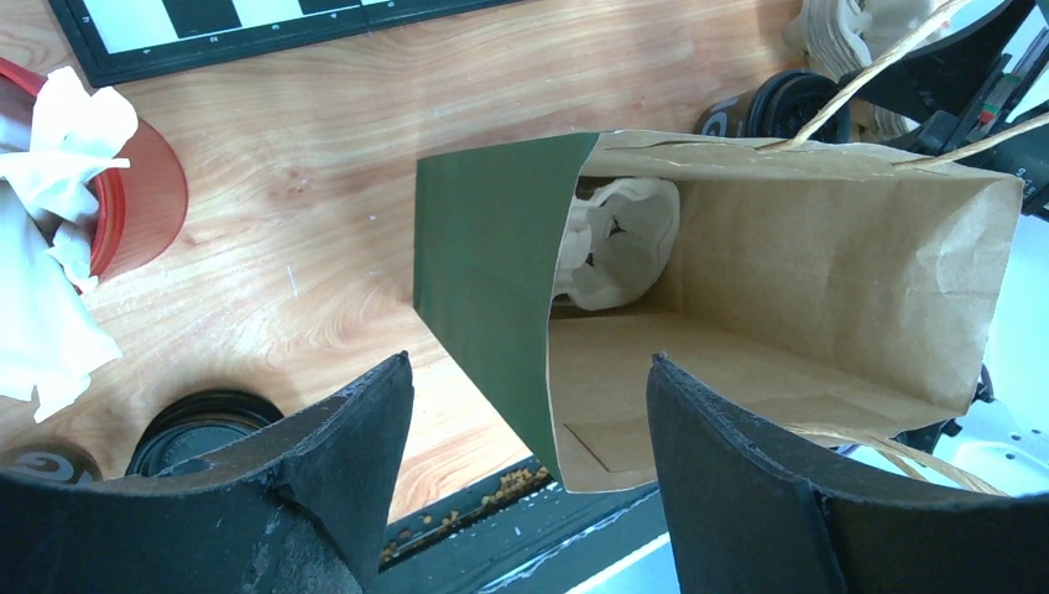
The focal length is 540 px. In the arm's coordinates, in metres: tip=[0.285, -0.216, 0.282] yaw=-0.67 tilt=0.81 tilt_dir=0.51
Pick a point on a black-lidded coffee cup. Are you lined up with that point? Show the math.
Black-lidded coffee cup: at (766, 111)
Where the gripper would land if lowered vertically: (393, 271)
Error right in the picture ≈ 0.297 m
Error up in the picture ≈ 0.131 m
Picture right, in the arm's axes = (cos(yaw), sin(yaw)) = (cos(-0.67), sin(-0.67)) = (0.784, -0.621)
Picture up, in the arm's axes = (-sin(yaw), cos(yaw)) = (0.621, 0.784)
Move = error right * picture right + error up * picture up = 0.297 * (0.784, -0.621) + 0.131 * (0.621, 0.784) = (0.314, -0.082) m
Target = tip + move = (0.285, -0.216) + (0.314, -0.082) = (0.599, -0.298) m
Length of the move = sqrt(0.314^2 + (-0.082)^2) = 0.325 m
Lined up (within 0.02 m)? 0.325 >= 0.02, so no
